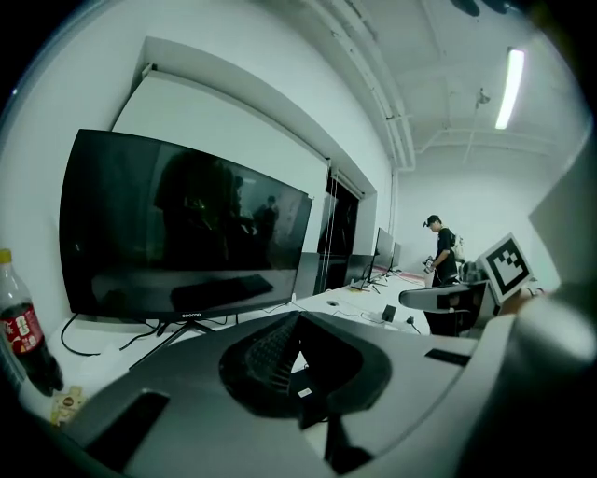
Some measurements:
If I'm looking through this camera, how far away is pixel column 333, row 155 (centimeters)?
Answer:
~103.2 centimeters.
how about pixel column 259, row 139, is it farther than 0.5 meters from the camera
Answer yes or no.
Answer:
Yes.
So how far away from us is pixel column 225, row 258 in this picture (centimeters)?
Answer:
~30.3 centimeters.
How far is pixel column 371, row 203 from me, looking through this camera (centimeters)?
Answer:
~161.4 centimeters.
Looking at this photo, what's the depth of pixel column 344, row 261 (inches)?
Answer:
~65.4 inches.
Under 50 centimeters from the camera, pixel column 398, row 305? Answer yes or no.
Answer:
No.
